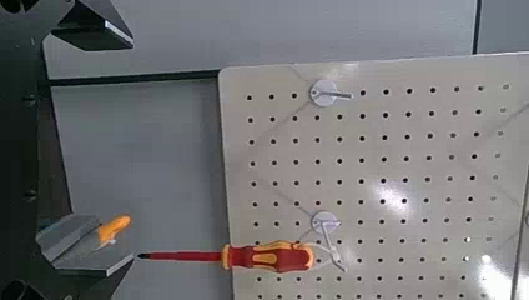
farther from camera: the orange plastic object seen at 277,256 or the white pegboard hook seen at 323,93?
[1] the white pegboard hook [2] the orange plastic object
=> 1
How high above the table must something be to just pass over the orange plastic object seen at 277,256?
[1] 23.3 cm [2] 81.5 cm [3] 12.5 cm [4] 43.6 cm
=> 3
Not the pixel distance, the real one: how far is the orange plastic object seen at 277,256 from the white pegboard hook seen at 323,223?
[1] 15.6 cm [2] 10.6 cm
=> 2
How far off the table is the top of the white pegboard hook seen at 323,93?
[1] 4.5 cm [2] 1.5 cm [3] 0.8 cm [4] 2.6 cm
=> 1
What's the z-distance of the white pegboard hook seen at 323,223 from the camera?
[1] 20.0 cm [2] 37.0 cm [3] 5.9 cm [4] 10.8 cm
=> 2
